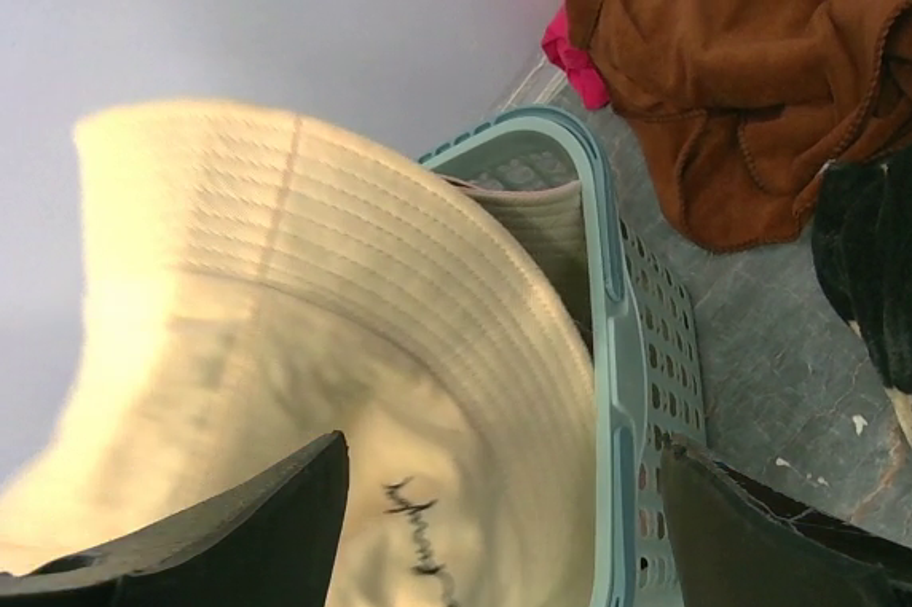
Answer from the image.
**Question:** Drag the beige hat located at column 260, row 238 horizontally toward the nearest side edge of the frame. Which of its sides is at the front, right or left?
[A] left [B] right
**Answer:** A

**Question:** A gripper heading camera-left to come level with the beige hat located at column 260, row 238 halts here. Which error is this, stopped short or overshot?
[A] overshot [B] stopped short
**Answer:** B

